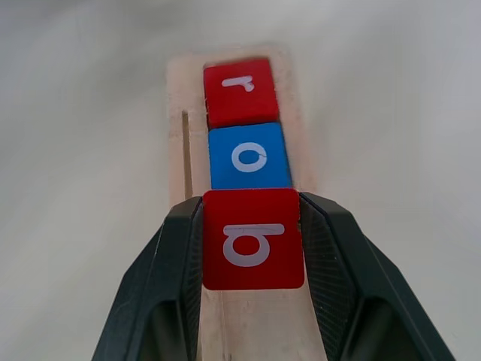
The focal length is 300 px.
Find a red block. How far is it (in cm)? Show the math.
Pixel: (252, 241)
Endpoints: (251, 189), (253, 289)
Span in pixels = √((253 - 251)² + (289 - 189)²) = 100 px
Physical span ≈ 3.2 cm
Depth = focal length · physical span / span in pixels = 300 · 3.2 / 100 = 9.6 cm
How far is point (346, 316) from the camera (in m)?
0.061
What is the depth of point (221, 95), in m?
0.131
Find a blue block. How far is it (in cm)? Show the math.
Pixel: (248, 156)
Endpoints: (209, 159), (286, 154)
Span in pixels = √((286 - 209)² + (159 - 154)²) = 77 px
Physical span ≈ 3.1 cm
Depth = focal length · physical span / span in pixels = 300 · 3.1 / 77 = 12.1 cm
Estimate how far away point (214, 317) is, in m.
0.110
